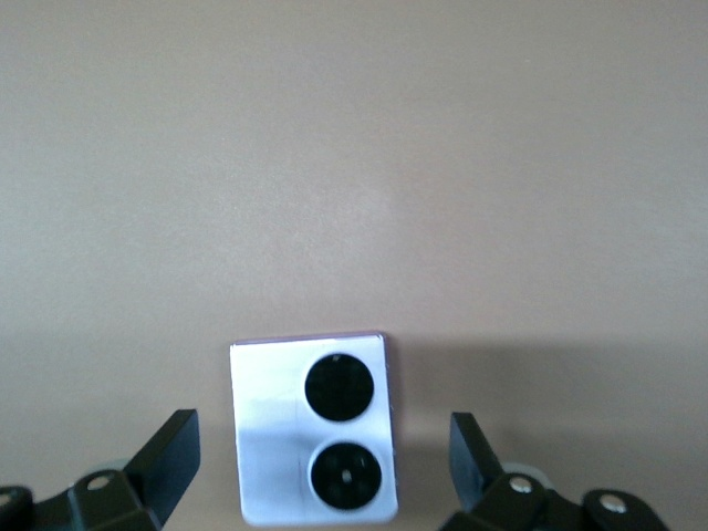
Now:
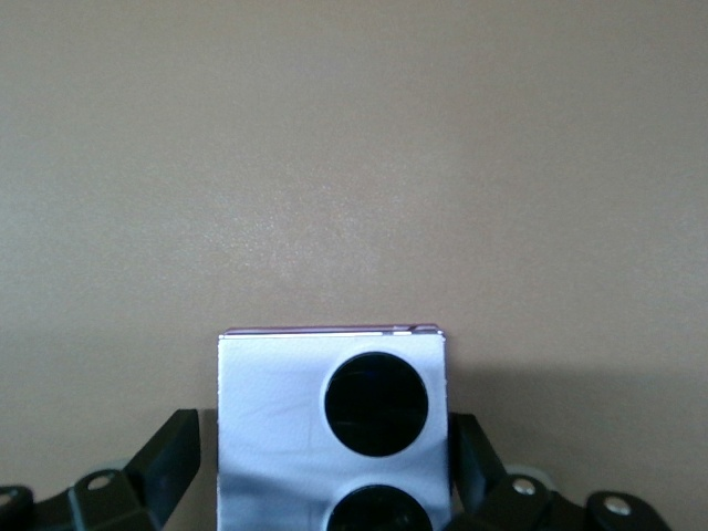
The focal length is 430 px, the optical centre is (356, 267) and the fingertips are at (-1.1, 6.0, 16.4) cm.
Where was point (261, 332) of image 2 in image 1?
[260, 341]
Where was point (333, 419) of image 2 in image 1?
[311, 399]
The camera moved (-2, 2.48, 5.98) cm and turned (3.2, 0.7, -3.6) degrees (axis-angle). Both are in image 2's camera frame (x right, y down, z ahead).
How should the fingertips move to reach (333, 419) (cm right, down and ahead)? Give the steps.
In image 1: (311, 399)
Lens distortion: small
Without the rotation = (311, 399) rotated by (-3.2, -0.7, 3.6) degrees = (296, 423)
Parallax in x = 296 - 333 = -37 px
Pixels from centre = 296 - 356 = -60 px
Depth = (focal length * move right - pixels from centre * move ahead) / parallax = (430 * (-2) - (-60) * 5.98) / (-37) = (-860 - (-358.8)) / (-37) = -501.2 / (-37) = 13.5 cm
Right of the camera = (x - centre x) * depth / focal length = (333 - 356) * 13.5 / 430 = -0.7 cm
Down from the camera = (y - centre y) * depth / focal length = (419 - 267) * 13.5 / 430 = 4.8 cm
From the fingertips = (right, down, depth) - fingertips = (-0.7, 4.8, 13.5) - (-1.1, 6.0, 16.4) = (0.4, -1.2, -2.9) cm
Between the fingers? maybe
